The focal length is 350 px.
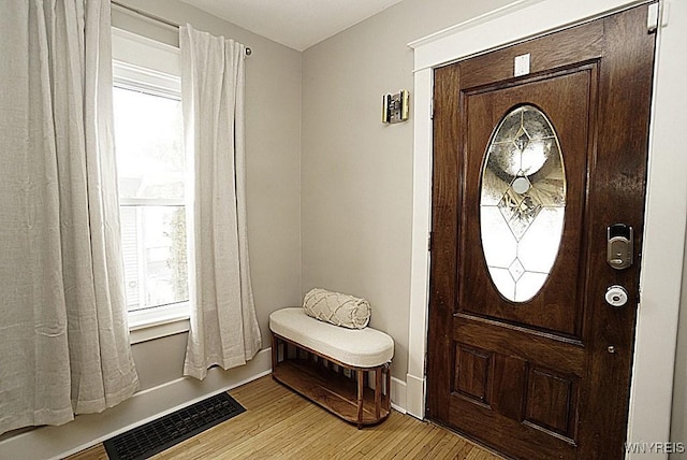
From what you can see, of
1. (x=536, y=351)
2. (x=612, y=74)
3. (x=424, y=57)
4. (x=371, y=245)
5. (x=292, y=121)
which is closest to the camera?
(x=612, y=74)

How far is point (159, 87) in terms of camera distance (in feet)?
7.15

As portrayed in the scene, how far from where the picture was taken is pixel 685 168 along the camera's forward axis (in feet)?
4.40

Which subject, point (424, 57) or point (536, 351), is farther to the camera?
point (424, 57)

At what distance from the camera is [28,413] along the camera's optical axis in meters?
1.69

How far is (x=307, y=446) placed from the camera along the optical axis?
6.41 feet

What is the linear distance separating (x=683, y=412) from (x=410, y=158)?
1.71 m

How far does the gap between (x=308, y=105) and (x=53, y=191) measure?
1830mm

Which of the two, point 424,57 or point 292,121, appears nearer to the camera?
point 424,57

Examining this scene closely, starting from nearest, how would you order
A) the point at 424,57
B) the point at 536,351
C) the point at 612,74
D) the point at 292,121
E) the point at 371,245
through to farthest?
1. the point at 612,74
2. the point at 536,351
3. the point at 424,57
4. the point at 371,245
5. the point at 292,121

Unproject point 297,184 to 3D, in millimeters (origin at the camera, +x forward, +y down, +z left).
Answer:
(2973, -389, 389)

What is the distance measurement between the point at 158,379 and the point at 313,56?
8.49ft

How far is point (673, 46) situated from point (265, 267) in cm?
258

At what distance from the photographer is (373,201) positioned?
7.94 ft

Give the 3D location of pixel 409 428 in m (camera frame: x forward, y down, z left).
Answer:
(2.12, 1.20, -0.40)

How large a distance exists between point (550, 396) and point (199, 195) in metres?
2.27

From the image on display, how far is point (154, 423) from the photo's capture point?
212cm

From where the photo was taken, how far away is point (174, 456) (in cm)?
186

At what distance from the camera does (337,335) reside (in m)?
2.28

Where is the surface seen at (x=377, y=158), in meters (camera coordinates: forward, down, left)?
(2.37, -0.49, -0.23)

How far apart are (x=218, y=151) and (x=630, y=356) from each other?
247 centimetres

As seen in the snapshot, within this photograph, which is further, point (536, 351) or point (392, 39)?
point (392, 39)

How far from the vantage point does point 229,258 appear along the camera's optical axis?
2.40 m
